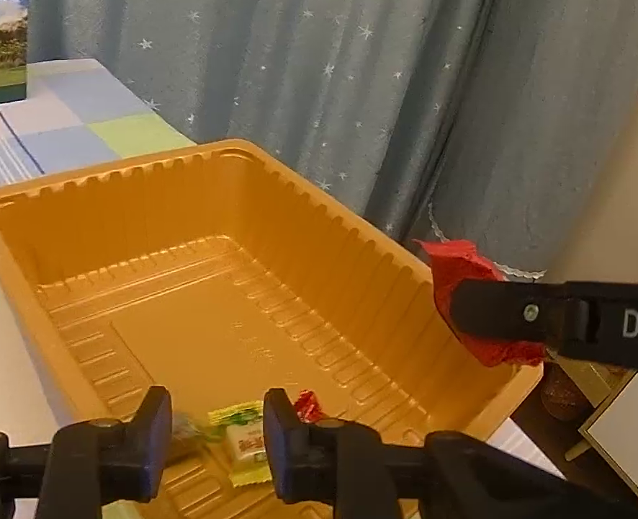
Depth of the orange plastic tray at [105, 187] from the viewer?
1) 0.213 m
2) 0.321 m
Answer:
2) 0.321 m
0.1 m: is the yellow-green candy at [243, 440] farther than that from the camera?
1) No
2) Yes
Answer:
2) Yes
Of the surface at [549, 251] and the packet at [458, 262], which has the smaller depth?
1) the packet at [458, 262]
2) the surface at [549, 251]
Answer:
1) the packet at [458, 262]
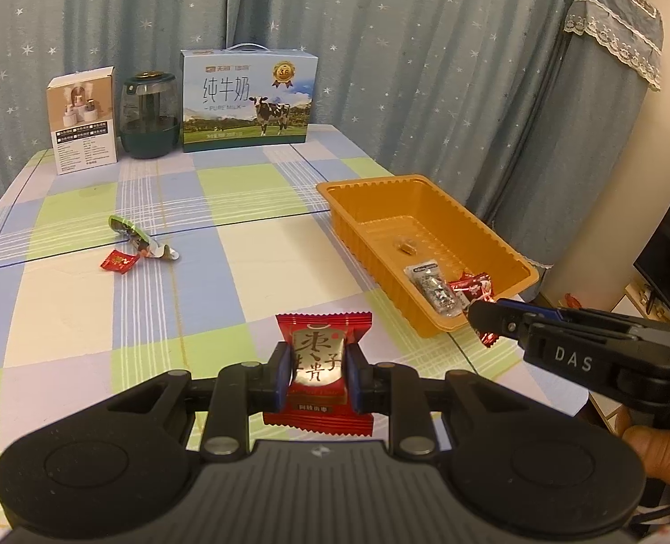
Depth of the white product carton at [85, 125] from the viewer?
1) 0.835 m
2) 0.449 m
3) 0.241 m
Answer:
2) 0.449 m
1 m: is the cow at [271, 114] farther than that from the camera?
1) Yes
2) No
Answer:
2) No
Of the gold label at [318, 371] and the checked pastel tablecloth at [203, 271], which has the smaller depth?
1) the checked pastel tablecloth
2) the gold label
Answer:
2) the gold label
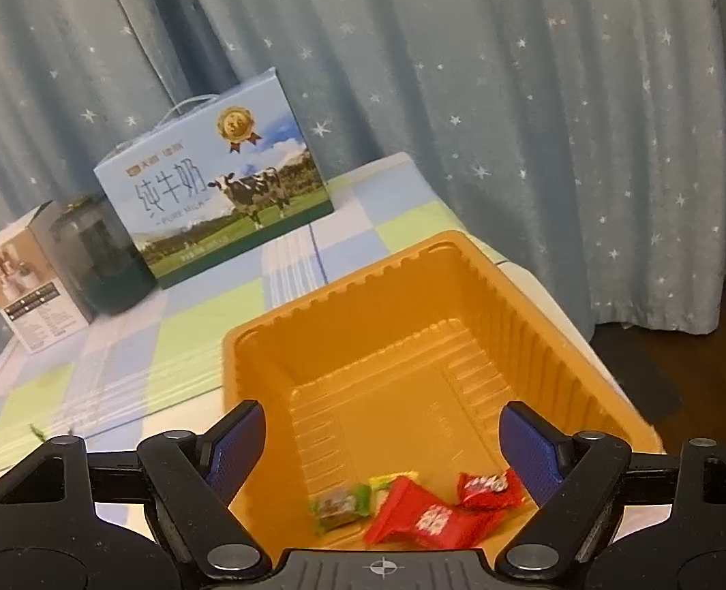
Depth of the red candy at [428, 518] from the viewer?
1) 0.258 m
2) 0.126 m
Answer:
1) 0.258 m
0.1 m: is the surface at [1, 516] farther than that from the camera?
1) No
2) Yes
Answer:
1) No
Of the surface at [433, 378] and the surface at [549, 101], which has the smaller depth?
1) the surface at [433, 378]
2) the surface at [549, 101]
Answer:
1) the surface at [433, 378]
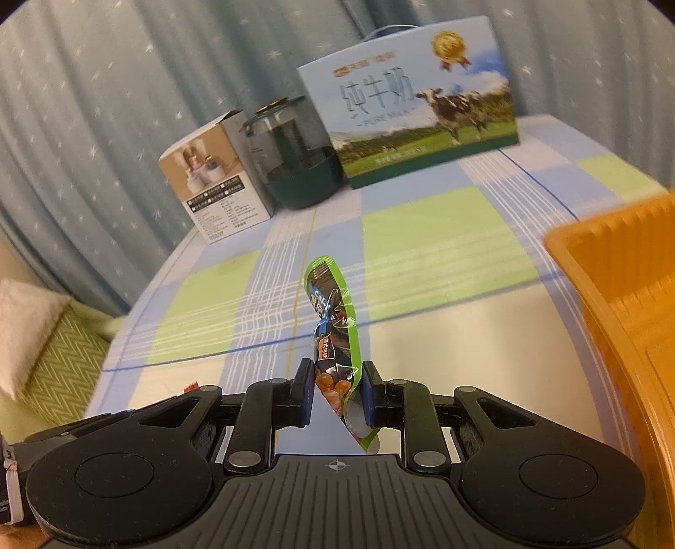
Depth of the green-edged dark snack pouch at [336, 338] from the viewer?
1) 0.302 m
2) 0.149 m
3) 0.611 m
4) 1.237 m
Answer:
2) 0.149 m
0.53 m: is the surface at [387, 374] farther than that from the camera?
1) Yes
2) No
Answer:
2) No
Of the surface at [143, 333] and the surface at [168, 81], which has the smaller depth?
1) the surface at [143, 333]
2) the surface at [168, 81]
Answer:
1) the surface at [143, 333]
